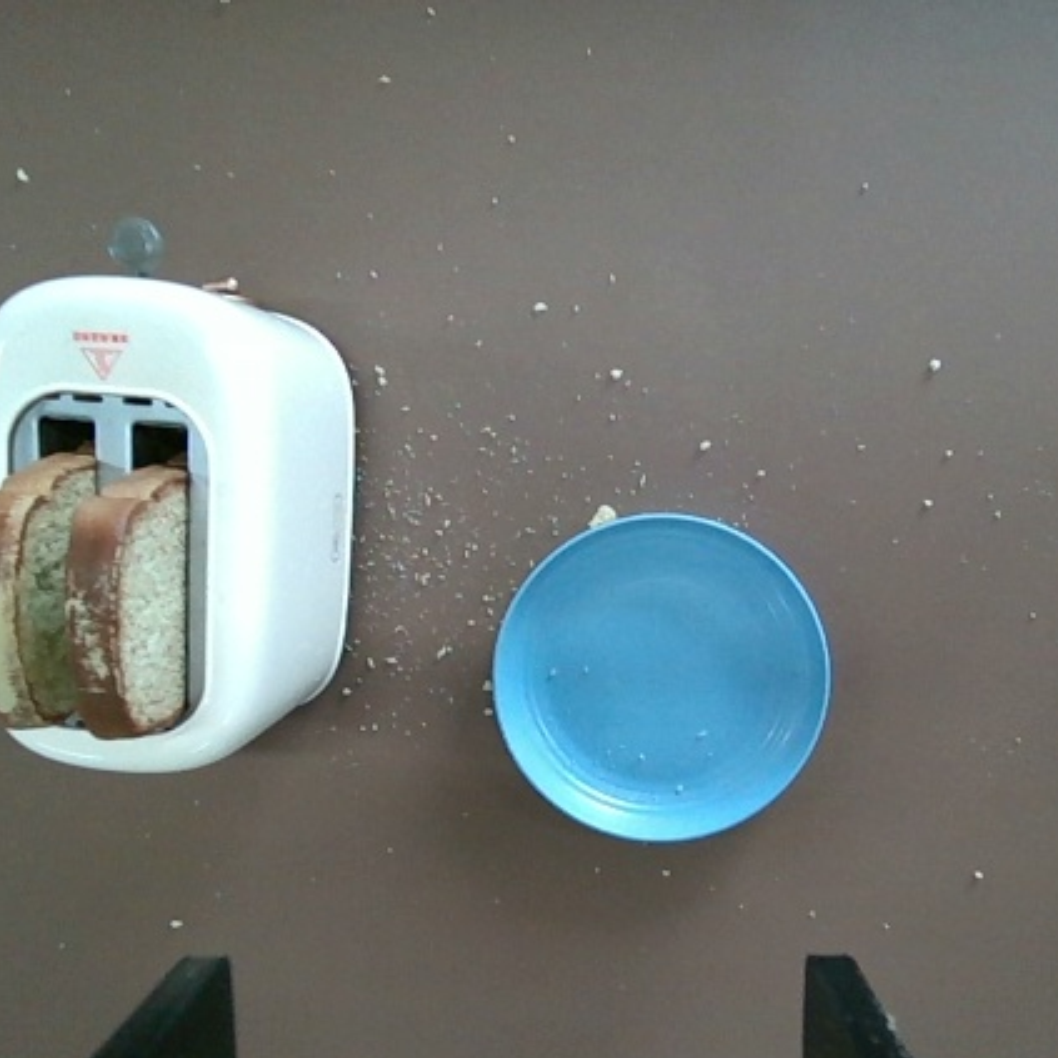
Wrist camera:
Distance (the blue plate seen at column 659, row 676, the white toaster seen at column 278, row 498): 25 cm
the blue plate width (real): 20 cm
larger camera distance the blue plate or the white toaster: the blue plate
